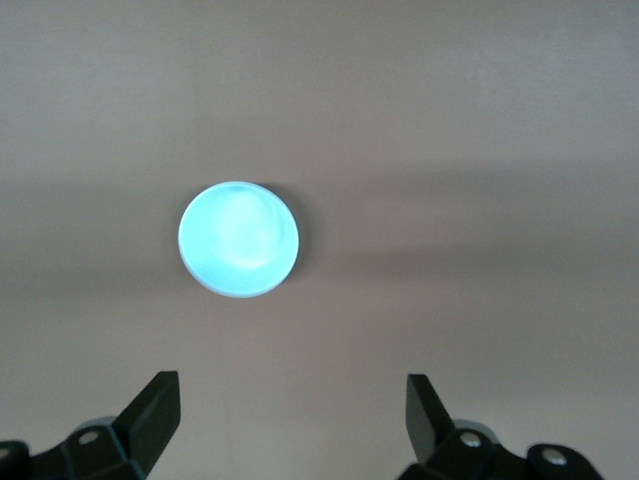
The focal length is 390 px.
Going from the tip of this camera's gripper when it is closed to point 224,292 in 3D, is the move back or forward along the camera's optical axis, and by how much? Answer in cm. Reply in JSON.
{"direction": "forward", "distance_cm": 25.4}

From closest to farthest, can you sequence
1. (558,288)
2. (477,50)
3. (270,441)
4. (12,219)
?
(477,50)
(12,219)
(558,288)
(270,441)

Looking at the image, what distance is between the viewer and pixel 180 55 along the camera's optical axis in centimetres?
37.2

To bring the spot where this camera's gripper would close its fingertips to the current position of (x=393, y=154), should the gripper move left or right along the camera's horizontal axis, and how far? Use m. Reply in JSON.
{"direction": "right", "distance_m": 0.086}

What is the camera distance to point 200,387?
0.490 meters

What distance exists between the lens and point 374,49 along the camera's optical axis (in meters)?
0.376

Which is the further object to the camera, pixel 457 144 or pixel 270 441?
pixel 270 441

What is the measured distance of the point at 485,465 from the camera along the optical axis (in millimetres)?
95

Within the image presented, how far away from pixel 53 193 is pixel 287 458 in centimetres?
44.1

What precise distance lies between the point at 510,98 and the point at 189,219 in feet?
1.159

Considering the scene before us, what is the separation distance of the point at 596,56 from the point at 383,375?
1.382 feet

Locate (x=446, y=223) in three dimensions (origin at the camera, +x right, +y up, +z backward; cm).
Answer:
(14.0, 2.0, -43.3)

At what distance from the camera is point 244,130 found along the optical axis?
0.395m

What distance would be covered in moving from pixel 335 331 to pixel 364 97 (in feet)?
0.882

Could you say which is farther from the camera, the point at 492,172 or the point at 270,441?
the point at 270,441

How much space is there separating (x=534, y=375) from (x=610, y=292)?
139 mm

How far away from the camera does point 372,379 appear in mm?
495

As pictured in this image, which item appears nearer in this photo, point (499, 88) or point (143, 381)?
point (499, 88)

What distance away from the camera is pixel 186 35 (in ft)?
1.202

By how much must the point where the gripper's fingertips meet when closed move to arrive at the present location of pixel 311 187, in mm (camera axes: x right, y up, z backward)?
(-1, 118, -252)

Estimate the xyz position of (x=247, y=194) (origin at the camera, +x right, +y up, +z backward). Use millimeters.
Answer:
(-80, 50, -413)

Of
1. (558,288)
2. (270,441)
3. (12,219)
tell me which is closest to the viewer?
(12,219)

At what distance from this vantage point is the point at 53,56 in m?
0.369

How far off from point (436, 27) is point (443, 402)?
17.53 inches

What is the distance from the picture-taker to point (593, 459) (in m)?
0.548

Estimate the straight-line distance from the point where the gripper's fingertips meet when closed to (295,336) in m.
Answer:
0.314

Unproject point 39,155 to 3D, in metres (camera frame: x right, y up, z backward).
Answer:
(-0.293, 0.089, -0.396)
